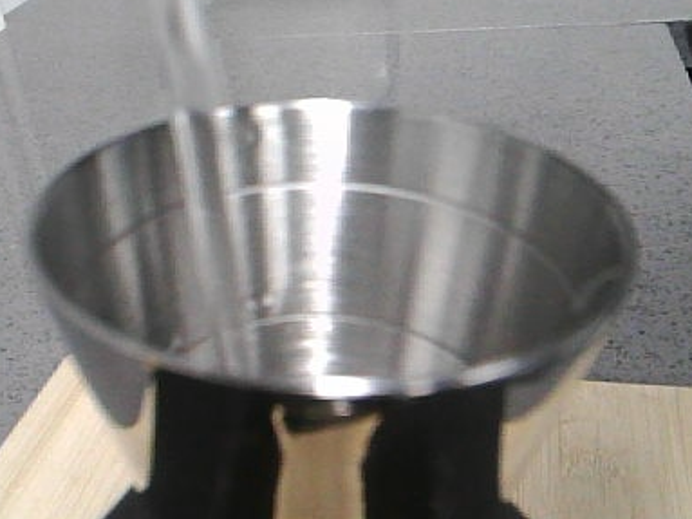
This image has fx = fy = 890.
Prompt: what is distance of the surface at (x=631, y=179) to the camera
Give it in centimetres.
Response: About 49.9 cm

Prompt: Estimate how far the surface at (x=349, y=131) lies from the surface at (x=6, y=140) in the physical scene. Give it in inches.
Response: About 21.7 in

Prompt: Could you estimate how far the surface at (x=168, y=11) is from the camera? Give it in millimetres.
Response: About 117 mm

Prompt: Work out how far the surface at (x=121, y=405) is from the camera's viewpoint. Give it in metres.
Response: About 0.069 m

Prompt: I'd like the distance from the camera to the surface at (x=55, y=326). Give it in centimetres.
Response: About 42.1 cm

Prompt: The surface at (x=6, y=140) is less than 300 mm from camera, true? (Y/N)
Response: N

